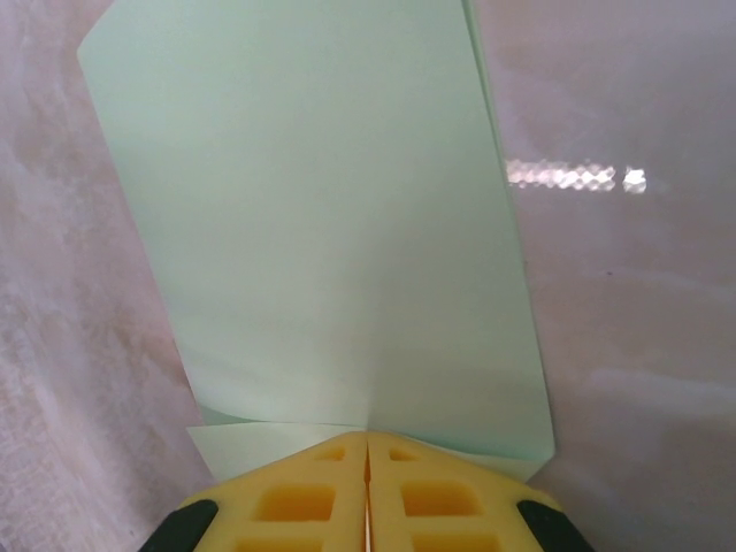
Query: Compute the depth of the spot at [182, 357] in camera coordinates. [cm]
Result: 12.8 cm.
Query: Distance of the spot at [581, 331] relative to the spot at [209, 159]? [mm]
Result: 82 mm.
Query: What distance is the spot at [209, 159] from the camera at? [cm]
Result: 10.0 cm.
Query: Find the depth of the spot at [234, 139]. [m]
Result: 0.094 m.
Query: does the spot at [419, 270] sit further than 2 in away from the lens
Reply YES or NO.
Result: YES.
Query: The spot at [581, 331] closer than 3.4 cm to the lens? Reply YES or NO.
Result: NO.
